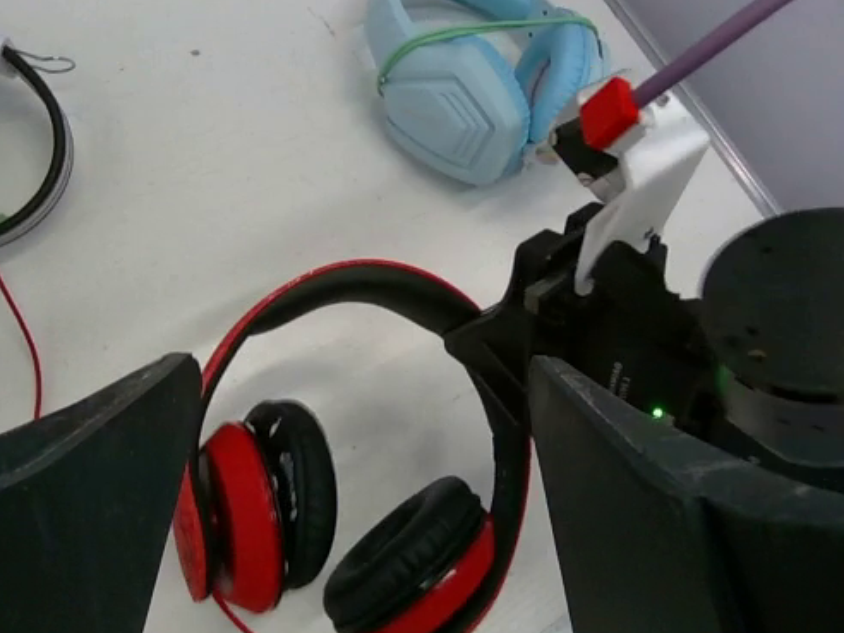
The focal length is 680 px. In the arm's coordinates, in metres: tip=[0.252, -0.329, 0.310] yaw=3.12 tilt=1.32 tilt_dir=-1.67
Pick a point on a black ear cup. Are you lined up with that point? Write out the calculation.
Black ear cup: at (292, 443)
Where the gripper would land if it went straight down: (270, 478)
Gap right in the picture ≈ 0.009 m
Gap up in the picture ≈ 0.016 m
Picture right, in the arm's axes = (cos(yaw), sin(yaw)) = (cos(3.12), sin(3.12)) = (-1.000, 0.022)
Picture up, in the arm's axes = (-sin(yaw), cos(yaw)) = (-0.022, -1.000)
Move = gap right * picture right + gap up * picture up = 0.009 * (-1.000, 0.022) + 0.016 * (-0.022, -1.000) = (-0.009, -0.016) m
Target = tip + move = (0.252, -0.329) + (-0.009, -0.016) = (0.243, -0.345) m
Distance to move = sqrt((-0.009)^2 + (-0.016)^2) = 0.018 m
Lined up (within 0.02 m)? 0.018 < 0.02, so yes
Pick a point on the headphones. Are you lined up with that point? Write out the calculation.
Headphones: at (469, 112)
Where the gripper would land if it went straight down: (270, 478)
Gap right in the picture ≈ 0.122 m
Gap up in the picture ≈ 0.258 m
Picture right, in the arm's axes = (cos(yaw), sin(yaw)) = (cos(3.12), sin(3.12)) = (-1.000, 0.022)
Picture up, in the arm's axes = (-sin(yaw), cos(yaw)) = (-0.022, -1.000)
Move = gap right * picture right + gap up * picture up = 0.122 * (-1.000, 0.022) + 0.258 * (-0.022, -1.000) = (-0.128, -0.255) m
Target = tip + move = (0.252, -0.329) + (-0.128, -0.255) = (0.124, -0.584) m
Distance to move = sqrt((-0.128)^2 + (-0.255)^2) = 0.285 m
Lined up (within 0.02 m)? 0.285 >= 0.02, so no
